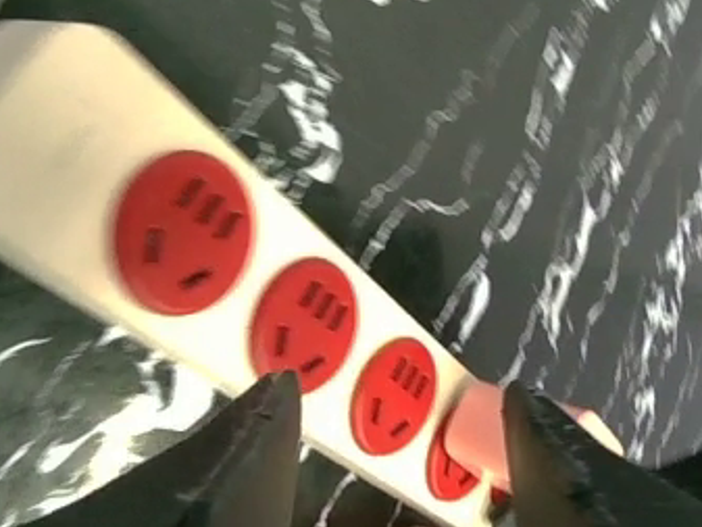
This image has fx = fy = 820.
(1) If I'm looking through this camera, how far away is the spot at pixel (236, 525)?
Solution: The spot at pixel (236, 525) sits about 9.3 cm away.
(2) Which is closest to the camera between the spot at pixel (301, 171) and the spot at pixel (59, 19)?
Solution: The spot at pixel (59, 19).
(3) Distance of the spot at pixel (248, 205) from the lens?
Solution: I'd say 19.2 cm.
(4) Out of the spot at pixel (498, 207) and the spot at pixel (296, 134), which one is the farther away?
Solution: The spot at pixel (498, 207) lies farther out.
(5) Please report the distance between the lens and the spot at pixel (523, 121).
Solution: Roughly 31.2 cm from the viewpoint.
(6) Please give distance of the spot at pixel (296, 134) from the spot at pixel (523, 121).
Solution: It's about 11.2 cm.
